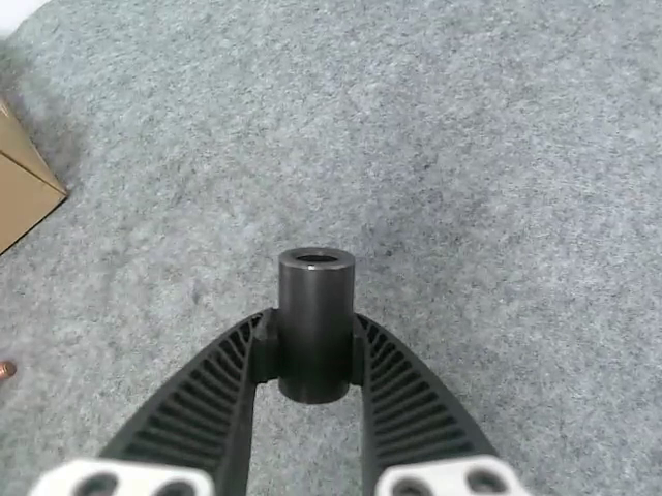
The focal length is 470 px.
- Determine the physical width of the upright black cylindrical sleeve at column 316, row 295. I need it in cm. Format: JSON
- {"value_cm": 1.9}
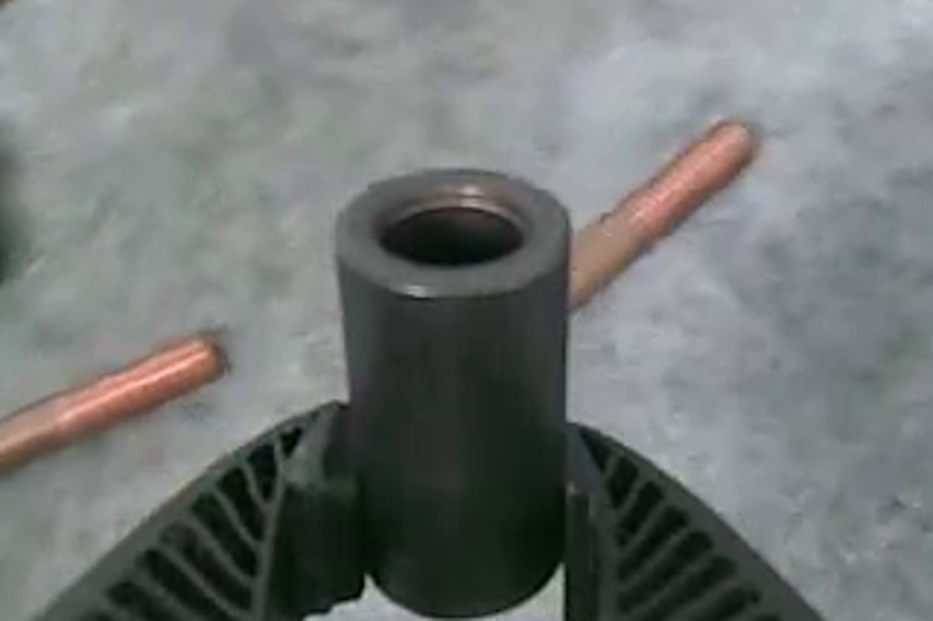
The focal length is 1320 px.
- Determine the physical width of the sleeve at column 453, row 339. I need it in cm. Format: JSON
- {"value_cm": 1.9}
